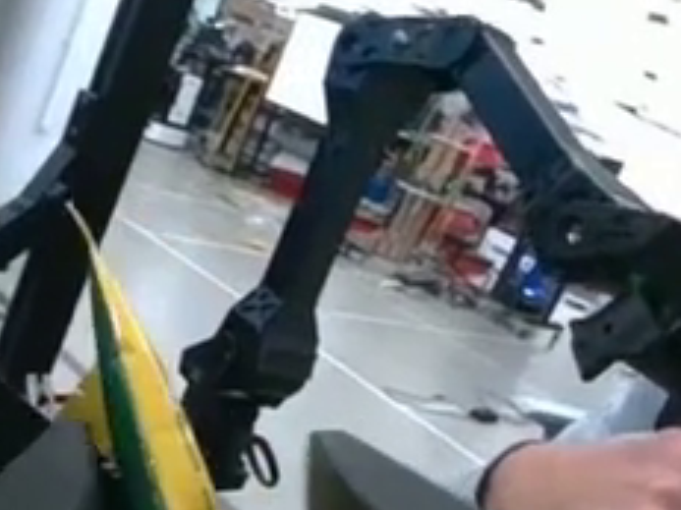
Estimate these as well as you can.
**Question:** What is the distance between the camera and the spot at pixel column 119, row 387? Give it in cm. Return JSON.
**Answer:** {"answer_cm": 9.7}

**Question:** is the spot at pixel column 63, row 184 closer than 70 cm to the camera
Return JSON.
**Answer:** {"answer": true}

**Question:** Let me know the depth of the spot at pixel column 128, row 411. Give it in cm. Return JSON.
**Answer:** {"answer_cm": 9.6}

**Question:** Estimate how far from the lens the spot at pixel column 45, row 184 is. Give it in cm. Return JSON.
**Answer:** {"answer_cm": 55.4}

